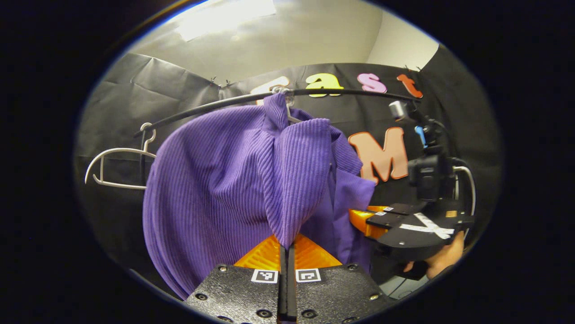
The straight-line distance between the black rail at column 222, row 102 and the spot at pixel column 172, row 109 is 504 millimeters.
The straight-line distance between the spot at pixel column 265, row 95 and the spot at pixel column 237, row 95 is 766 millimeters.
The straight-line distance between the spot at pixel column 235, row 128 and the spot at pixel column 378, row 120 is 723 millimeters.
